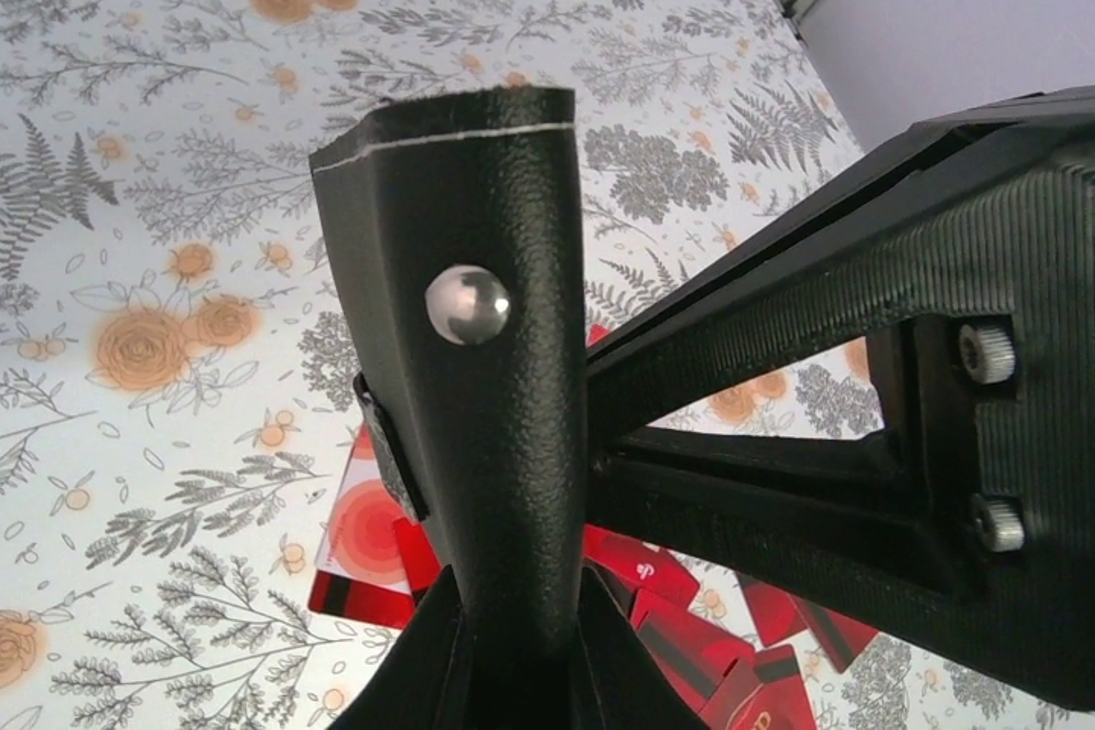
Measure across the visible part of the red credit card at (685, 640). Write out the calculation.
Actual span ≈ 7.0 cm
Edges: (636, 591), (722, 678)
Span in pixels = √((722 − 636)² + (678 − 591)²) = 122 px
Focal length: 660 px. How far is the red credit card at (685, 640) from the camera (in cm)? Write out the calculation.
Depth = focal length × actual span ÷ span in pixels = 660 × 7.0 ÷ 122 = 37.9 cm
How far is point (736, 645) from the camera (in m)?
0.39
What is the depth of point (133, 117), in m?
0.37
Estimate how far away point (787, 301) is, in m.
0.08
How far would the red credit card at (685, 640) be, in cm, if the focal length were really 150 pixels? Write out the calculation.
Depth = focal length × actual span ÷ span in pixels = 150 × 7.0 ÷ 122 = 8.6 cm
